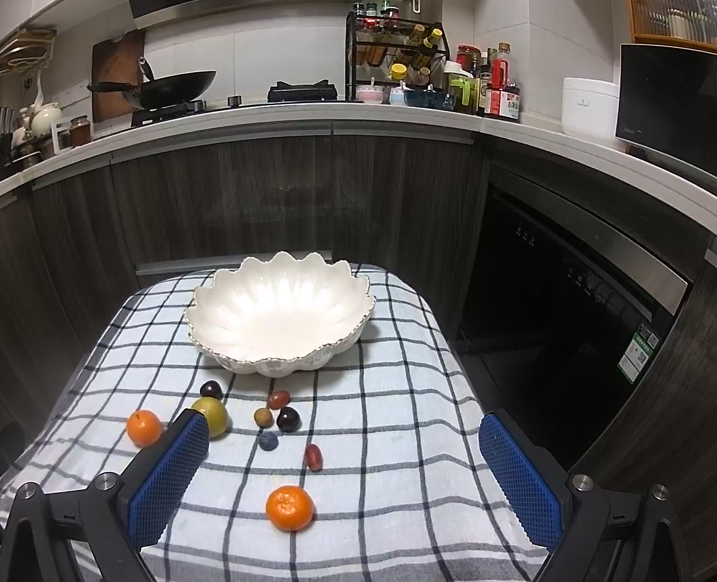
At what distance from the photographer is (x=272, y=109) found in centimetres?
64.5

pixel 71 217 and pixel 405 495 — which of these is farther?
pixel 71 217

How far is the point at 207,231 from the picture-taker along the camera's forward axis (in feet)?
2.619

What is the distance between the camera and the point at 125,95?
71.1 cm

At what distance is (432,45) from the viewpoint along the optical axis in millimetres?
891

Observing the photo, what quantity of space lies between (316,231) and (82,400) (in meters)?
0.665

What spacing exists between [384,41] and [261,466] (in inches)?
47.58

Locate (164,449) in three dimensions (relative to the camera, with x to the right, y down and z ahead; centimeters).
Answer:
(-5.6, 4.5, 7.5)

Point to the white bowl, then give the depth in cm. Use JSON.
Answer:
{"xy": [282, 313], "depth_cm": 54.8}

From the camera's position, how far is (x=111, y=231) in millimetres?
735

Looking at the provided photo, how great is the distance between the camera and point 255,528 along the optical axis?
9.54 inches

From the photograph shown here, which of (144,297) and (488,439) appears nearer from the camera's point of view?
(488,439)

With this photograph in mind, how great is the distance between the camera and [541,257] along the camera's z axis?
597 mm

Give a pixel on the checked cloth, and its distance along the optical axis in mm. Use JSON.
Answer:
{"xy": [393, 480], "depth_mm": 298}

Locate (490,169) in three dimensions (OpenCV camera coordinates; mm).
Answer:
(342, -319, 767)

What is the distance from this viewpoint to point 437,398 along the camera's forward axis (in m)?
0.388

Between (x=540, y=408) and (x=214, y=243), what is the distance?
35.10 inches

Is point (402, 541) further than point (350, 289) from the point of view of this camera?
No

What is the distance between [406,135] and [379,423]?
25.91 inches
